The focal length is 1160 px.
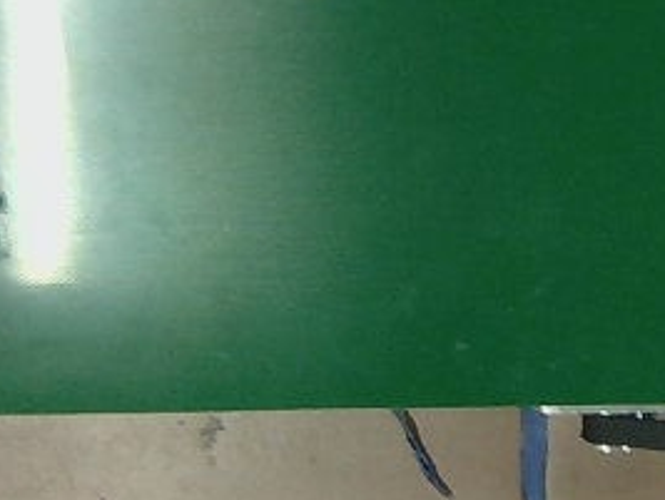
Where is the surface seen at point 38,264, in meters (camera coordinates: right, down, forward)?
(-0.087, 0.004, 0.359)

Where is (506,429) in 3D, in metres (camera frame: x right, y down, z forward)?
(0.063, 0.065, 0.421)

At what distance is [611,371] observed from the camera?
1.094 feet

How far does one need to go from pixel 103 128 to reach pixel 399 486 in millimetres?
177

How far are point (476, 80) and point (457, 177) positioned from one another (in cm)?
2.9

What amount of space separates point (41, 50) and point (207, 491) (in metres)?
0.18

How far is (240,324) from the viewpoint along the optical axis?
351 millimetres

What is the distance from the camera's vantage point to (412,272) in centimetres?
33.9

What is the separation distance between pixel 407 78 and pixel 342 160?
0.100 feet

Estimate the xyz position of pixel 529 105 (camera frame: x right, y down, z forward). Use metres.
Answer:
(0.055, -0.041, 0.321)

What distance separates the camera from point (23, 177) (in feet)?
1.16

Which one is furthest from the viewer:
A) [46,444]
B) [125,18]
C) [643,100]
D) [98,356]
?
[46,444]

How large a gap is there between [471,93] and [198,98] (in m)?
0.08

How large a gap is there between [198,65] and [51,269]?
0.08 meters

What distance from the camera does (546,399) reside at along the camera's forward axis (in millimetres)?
338

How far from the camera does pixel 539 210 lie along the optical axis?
1.076 ft

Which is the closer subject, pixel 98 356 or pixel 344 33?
pixel 344 33

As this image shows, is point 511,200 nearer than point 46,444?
Yes

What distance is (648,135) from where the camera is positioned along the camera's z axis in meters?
0.32

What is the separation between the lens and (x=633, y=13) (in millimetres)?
309

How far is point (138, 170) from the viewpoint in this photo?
0.35 m

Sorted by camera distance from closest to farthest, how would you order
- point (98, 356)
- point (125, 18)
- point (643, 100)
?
1. point (643, 100)
2. point (125, 18)
3. point (98, 356)
